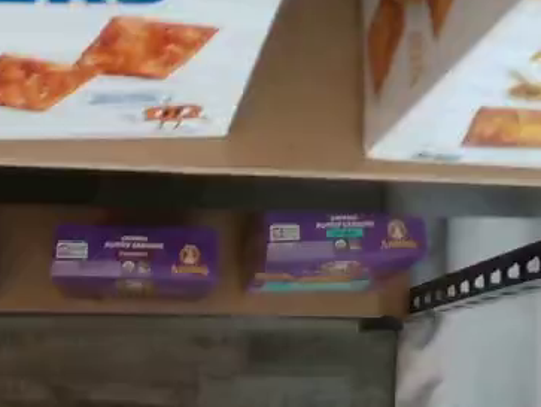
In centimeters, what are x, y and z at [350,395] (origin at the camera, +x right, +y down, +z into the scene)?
(8.9, 21.4, 101.7)

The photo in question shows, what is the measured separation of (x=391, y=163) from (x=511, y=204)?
68 mm

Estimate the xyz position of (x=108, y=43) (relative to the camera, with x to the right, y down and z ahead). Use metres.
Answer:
(-0.039, -0.038, 0.211)

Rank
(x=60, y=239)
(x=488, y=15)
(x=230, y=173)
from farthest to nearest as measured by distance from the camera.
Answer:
(x=60, y=239) > (x=230, y=173) > (x=488, y=15)

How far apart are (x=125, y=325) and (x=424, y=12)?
802 millimetres

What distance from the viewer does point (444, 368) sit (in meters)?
0.957

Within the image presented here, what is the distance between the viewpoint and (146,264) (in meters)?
0.740

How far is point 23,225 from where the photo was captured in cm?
92.9

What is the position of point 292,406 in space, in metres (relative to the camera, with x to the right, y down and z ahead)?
(0.024, 0.224, 1.006)

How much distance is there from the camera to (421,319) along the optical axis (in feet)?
3.197

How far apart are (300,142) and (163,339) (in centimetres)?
72.7

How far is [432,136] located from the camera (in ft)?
0.897

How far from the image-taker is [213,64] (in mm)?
232

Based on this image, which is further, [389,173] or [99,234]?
[99,234]

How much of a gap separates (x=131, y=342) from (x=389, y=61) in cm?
76.9

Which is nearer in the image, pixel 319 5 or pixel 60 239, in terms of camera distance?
pixel 319 5

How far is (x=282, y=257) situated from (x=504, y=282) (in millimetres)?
178

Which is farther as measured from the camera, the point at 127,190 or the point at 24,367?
the point at 24,367

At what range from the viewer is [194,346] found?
39.51 inches

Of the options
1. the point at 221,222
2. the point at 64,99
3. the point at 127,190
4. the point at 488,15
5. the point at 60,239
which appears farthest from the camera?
the point at 221,222

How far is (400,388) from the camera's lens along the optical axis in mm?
997

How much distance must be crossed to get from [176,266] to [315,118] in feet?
1.483

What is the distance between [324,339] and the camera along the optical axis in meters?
1.026
